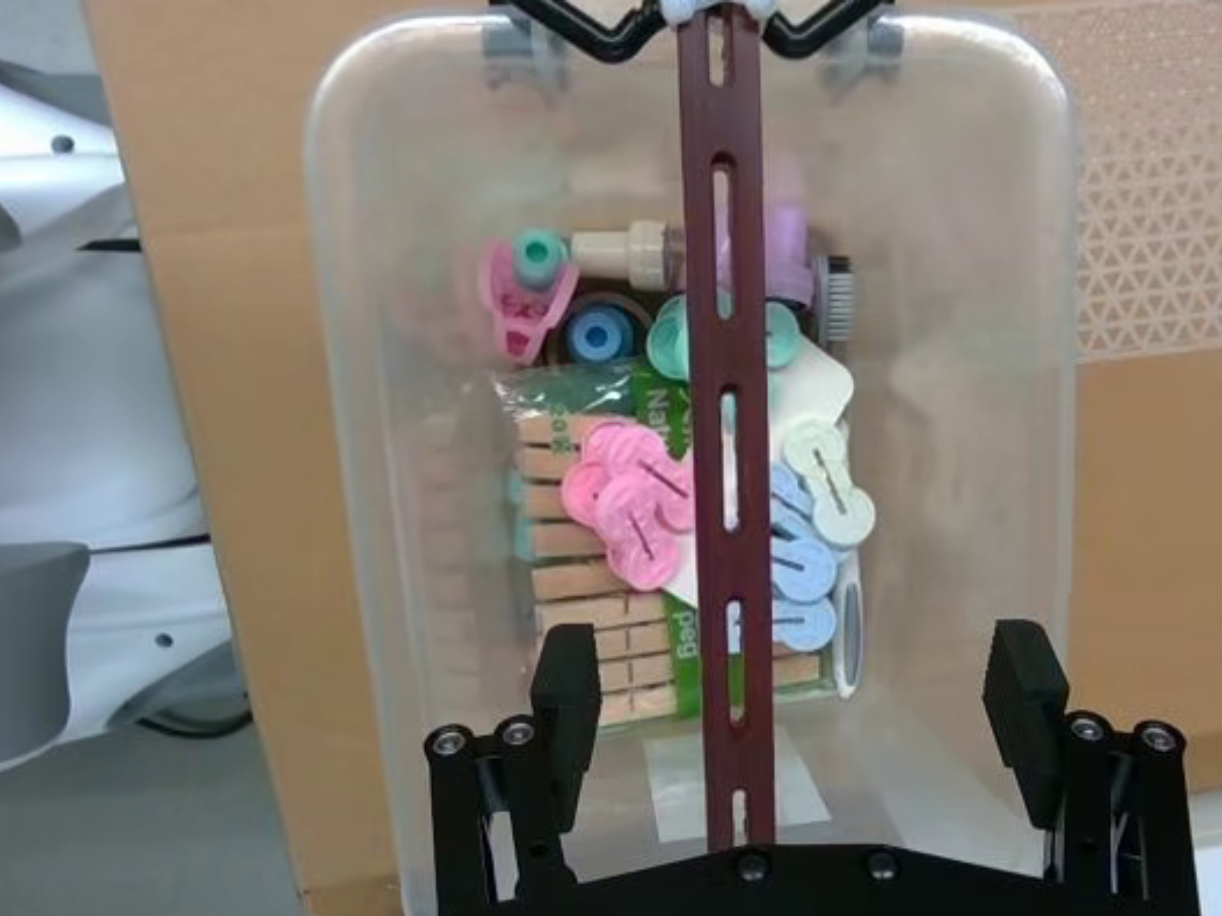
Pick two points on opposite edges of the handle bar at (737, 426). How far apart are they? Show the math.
Physical size ≈ 1.6 cm
Edge pixels: (695, 428), (767, 426)
Size in pixels = √((767 − 695)² + (428 − 426)²) = 72 px
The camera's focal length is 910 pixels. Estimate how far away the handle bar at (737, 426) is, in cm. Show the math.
Depth = focal length × physical size / size in pixels = 910 × 1.6 / 72 = 20.2 cm
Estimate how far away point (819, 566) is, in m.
0.350
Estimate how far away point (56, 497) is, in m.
0.479
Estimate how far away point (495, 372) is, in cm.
33.4
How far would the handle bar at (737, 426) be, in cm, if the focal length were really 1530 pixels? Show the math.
Depth = focal length × physical size / size in pixels = 1530 × 1.6 / 72 = 34.0 cm
